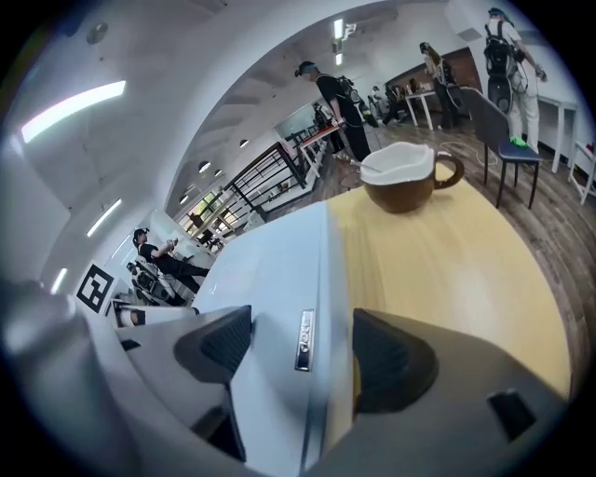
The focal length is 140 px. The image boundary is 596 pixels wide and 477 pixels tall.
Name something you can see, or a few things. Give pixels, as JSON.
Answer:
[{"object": "yellow table", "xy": [447, 271]}, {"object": "chair", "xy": [507, 141]}]

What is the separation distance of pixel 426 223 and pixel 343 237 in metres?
0.111

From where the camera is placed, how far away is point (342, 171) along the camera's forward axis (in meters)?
2.328

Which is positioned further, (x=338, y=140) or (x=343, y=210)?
(x=338, y=140)

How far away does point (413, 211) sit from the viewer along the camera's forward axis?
0.482 ft

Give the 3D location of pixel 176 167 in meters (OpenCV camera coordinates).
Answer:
(-2.890, -1.704, 2.435)

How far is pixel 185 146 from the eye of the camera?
207.5 cm

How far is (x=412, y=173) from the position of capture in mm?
110

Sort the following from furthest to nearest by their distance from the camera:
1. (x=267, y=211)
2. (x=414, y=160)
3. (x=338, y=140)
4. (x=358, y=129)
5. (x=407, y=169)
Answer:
(x=338, y=140) > (x=267, y=211) > (x=358, y=129) > (x=414, y=160) > (x=407, y=169)

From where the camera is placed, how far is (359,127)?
147.4 centimetres

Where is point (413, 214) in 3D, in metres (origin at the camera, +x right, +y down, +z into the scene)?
(0.144, -0.032, 0.147)

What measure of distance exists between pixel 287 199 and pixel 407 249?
2691 millimetres

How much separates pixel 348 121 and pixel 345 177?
2.763ft

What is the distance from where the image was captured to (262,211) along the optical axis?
8.866 feet

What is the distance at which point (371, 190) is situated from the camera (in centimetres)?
15.8

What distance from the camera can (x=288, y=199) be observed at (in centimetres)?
264.7

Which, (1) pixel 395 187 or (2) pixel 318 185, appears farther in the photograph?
(2) pixel 318 185

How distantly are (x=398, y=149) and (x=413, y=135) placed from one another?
11.282 feet
